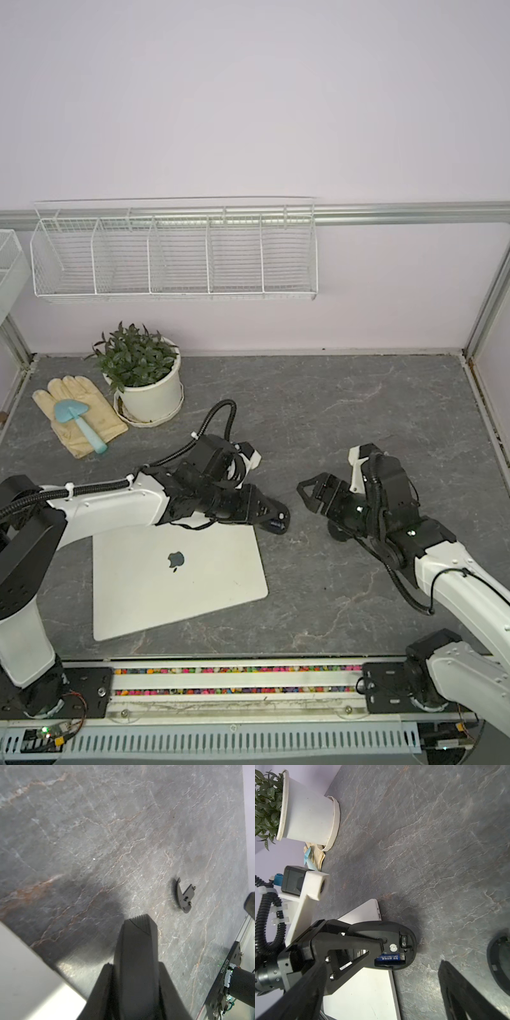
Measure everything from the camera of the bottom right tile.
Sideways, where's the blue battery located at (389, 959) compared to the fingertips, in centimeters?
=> right: 0.9
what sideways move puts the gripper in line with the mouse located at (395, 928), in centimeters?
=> right: 1.5
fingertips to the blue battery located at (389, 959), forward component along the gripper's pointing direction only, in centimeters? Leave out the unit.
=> 6.4
